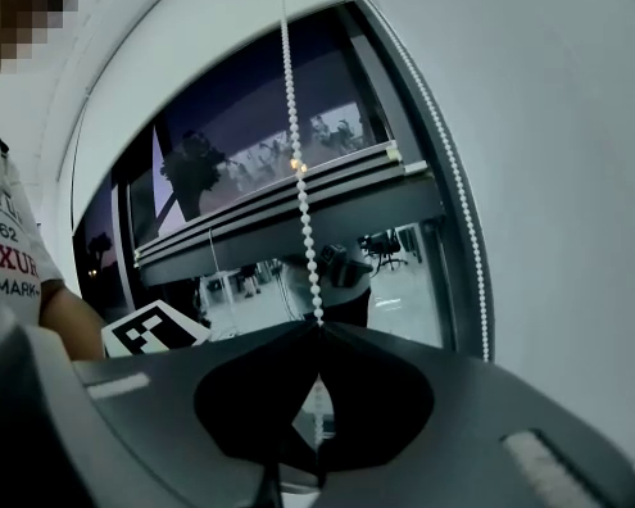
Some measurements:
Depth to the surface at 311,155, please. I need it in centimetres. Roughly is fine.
Approximately 31 centimetres.
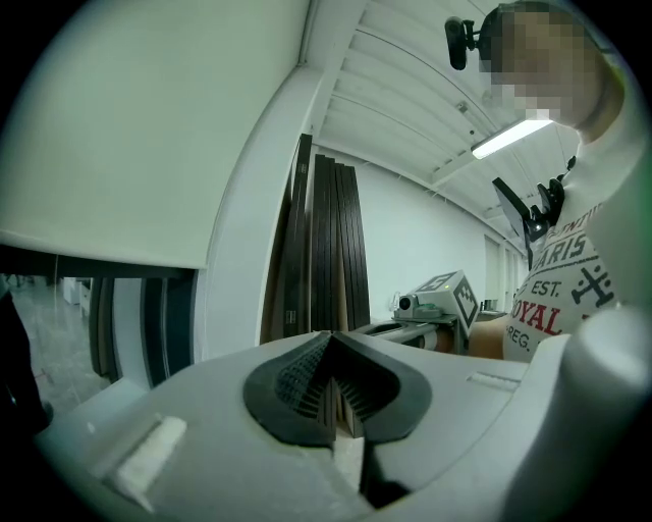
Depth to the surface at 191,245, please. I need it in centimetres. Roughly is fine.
Approximately 39 centimetres.
